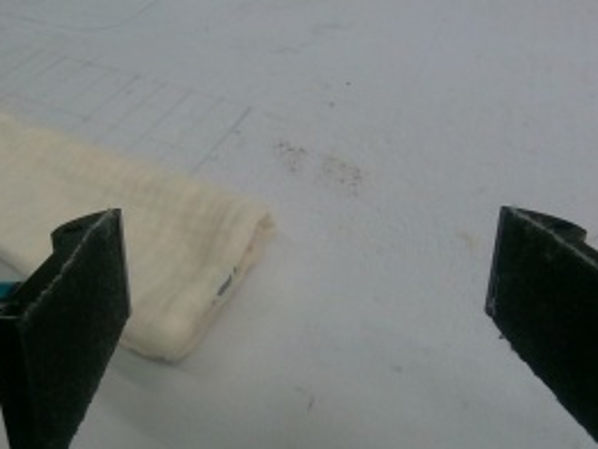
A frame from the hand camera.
In this picture, how far from the camera is the towel located at (x=1, y=175)? Roughly is fine. Reply in plain English.

Along the camera's viewing axis, the towel located at (x=1, y=175) is 21 centimeters out.

Point (x=392, y=200) is how far from the towel located at (x=1, y=175)? Roughly is fine. Reply in plain English.

The segment joining the towel located at (x=1, y=175) and point (x=392, y=200) has a length of 17 centimeters.

Seen from the camera, which is farther off, point (x=97, y=312) or point (x=168, y=365)? Reply in plain English.

Between point (x=168, y=365) and point (x=97, y=312), the one that lies farther from the camera is point (x=168, y=365).

Point (x=134, y=269) vs point (x=262, y=131), which is nearer the lens? Reply in plain English.

Of point (x=134, y=269) and point (x=262, y=131), nearest the camera position is point (x=134, y=269).

Check if point (x=211, y=76) is closer to camera than point (x=392, y=200).

no

How far does the camera sit from point (x=441, y=285)? Roughly is fine. Reply in plain English.

Relative to the camera, point (x=441, y=285) sits at a depth of 20 centimeters.

